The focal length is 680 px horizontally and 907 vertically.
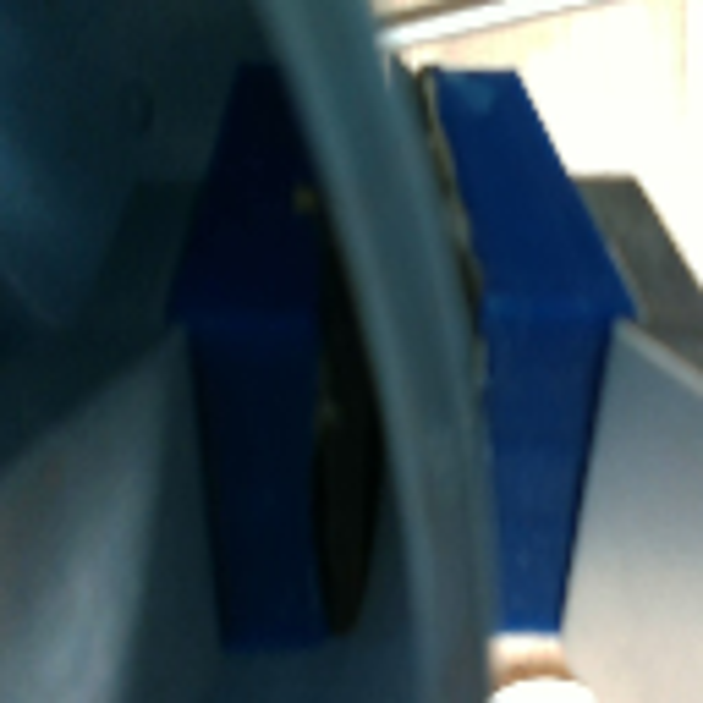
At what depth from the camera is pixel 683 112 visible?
596 millimetres

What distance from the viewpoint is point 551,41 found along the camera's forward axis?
1.955ft

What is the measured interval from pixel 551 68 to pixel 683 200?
0.150 m

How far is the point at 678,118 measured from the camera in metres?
0.598

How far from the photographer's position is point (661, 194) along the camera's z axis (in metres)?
0.619

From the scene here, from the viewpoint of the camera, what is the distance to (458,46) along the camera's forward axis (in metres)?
0.610

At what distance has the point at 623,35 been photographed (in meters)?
0.586

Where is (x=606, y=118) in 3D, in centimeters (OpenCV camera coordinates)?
(22.6, -15.4, 60.8)

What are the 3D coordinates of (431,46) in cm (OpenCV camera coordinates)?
(7.1, -20.5, 61.5)

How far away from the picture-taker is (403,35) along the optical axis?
24.20 inches

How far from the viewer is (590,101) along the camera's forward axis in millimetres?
606

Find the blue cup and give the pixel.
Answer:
(398, 304)
